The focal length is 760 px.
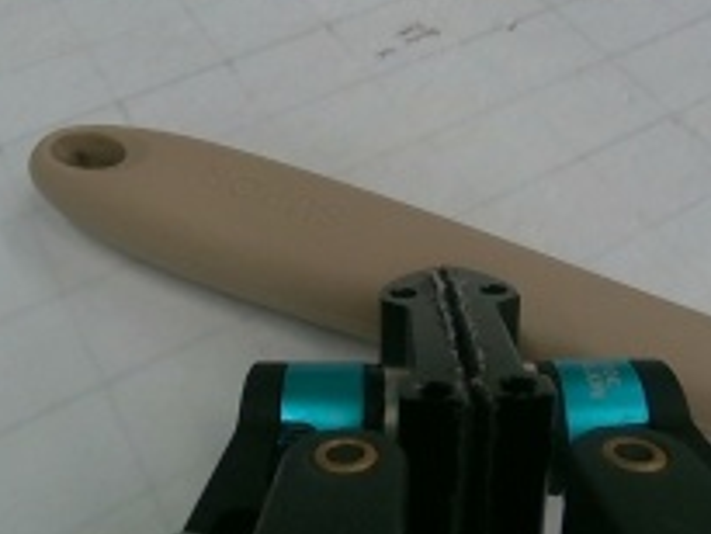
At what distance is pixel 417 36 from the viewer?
164 millimetres

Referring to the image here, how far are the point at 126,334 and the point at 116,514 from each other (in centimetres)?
3.0

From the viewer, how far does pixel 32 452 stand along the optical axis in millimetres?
111

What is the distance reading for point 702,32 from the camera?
0.543 ft

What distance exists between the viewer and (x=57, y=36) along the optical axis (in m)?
0.165

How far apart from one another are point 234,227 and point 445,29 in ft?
0.270

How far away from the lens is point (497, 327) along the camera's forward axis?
0.085 metres

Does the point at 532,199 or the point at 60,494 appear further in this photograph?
the point at 532,199

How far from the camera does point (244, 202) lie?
11.1 centimetres

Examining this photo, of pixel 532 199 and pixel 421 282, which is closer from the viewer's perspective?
pixel 421 282

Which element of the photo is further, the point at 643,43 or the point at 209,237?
the point at 643,43

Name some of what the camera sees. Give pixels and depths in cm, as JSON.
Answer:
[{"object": "spoon handle", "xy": [234, 213], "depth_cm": 10.9}]

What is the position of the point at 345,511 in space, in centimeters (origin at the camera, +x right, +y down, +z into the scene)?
(-0.1, 2.0, 6.1)

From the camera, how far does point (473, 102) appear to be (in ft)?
0.500

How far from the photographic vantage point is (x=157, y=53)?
6.37 inches

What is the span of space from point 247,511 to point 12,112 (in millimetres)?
113

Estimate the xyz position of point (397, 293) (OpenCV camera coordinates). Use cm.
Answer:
(0.5, 0.3, 9.7)
